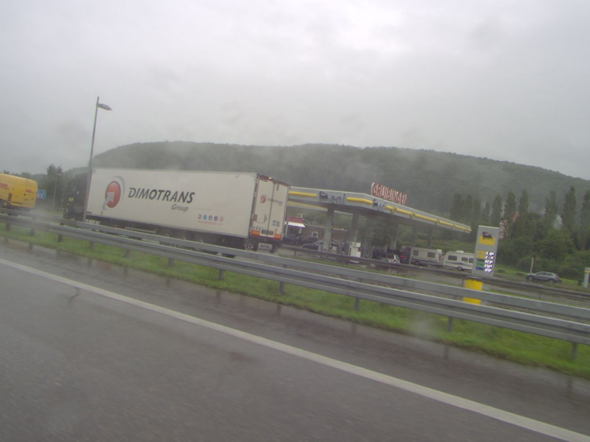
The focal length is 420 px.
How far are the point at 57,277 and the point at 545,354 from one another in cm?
927

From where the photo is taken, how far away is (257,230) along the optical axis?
64.9ft

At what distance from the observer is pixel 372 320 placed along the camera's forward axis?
26.2ft

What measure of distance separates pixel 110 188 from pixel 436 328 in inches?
911

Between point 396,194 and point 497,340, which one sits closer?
point 497,340

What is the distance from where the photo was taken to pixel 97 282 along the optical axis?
8.82 metres

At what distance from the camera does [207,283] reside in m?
10.5

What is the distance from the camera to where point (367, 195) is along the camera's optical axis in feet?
112

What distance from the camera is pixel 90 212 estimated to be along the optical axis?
27058 mm

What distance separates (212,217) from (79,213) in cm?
1186

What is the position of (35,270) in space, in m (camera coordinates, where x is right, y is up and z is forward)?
(-5.58, -1.03, 9.39)

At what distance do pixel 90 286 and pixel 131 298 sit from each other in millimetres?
1206

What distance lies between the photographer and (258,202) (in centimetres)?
1959

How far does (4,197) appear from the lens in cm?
3366

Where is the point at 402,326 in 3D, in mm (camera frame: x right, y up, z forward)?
(1998, -1893, 7716)

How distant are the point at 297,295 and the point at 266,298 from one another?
93 cm

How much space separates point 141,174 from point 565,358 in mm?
22626

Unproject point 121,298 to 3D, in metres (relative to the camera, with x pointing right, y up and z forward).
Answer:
(-3.03, -1.32, 7.57)

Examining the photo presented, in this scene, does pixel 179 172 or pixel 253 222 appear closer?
pixel 253 222

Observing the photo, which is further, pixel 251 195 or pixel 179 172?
pixel 179 172

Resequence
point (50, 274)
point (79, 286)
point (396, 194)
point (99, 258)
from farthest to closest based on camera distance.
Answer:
point (396, 194), point (99, 258), point (50, 274), point (79, 286)

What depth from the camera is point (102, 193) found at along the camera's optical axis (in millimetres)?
26536

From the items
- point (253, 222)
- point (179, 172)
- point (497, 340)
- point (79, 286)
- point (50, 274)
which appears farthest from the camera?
point (179, 172)
